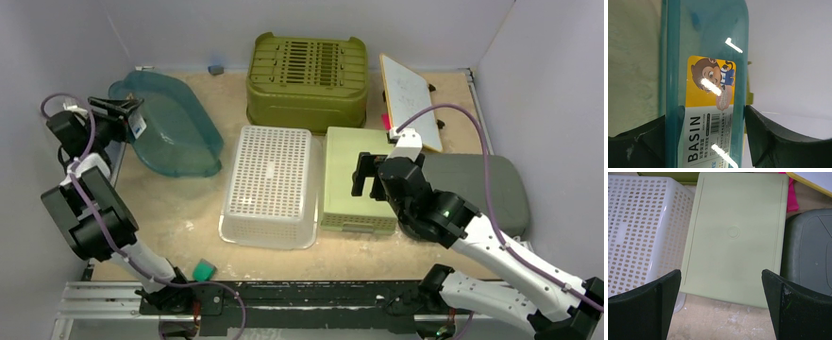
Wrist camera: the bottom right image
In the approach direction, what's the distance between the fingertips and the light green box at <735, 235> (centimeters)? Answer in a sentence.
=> Depth-wise, along the approach, the light green box at <735, 235> lies in front of the fingers by 12.0 cm.
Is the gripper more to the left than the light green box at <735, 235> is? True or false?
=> True.
